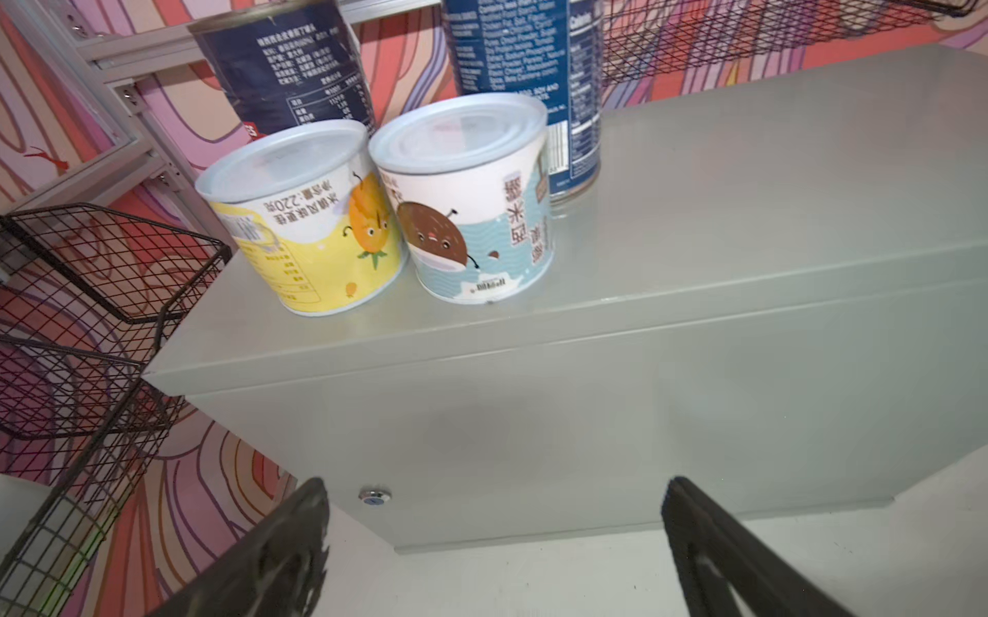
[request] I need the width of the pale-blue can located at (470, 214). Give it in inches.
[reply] Looks like 2.5 in.
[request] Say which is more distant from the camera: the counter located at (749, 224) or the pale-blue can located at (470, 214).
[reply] The counter.
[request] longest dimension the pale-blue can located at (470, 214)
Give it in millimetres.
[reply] Somewhere around 93 mm.
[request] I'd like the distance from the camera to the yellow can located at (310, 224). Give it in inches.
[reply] Close to 5.7 in.
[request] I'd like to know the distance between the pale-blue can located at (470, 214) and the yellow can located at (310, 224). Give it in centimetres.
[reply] It comes to 6.9 cm.
